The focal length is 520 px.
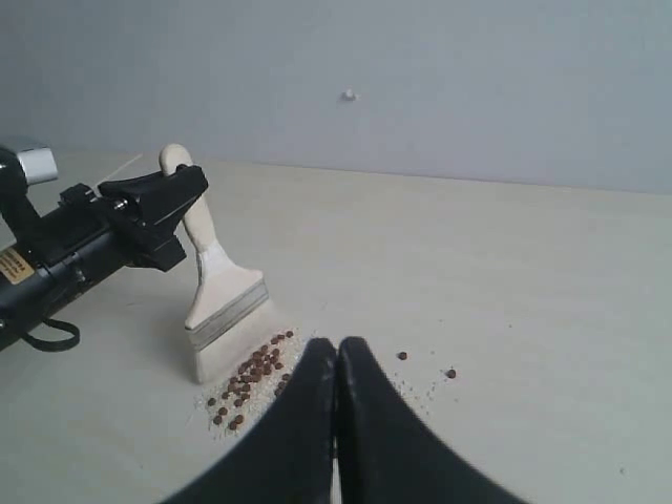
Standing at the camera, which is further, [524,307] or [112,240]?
[524,307]

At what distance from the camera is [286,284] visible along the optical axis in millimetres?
625

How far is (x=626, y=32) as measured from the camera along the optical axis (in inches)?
21.12

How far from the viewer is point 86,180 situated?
0.999 metres

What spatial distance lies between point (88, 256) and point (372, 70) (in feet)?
1.496

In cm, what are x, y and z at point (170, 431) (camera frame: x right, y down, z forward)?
(-15.2, 18.6, 48.5)

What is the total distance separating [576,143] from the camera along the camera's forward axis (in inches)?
24.79

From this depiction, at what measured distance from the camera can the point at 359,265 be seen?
2.051ft

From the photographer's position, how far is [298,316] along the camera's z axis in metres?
0.574

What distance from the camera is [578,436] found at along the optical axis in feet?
1.315

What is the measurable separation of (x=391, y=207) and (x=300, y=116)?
218mm

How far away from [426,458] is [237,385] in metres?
0.468

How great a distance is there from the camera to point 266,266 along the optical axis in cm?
66.3

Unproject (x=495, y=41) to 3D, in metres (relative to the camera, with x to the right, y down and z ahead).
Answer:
(0.186, -0.220, 0.604)

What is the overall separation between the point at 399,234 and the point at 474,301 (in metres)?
0.153

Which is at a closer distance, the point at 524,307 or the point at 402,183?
the point at 524,307

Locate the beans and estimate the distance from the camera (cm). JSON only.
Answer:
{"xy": [253, 378], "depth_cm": 51.4}
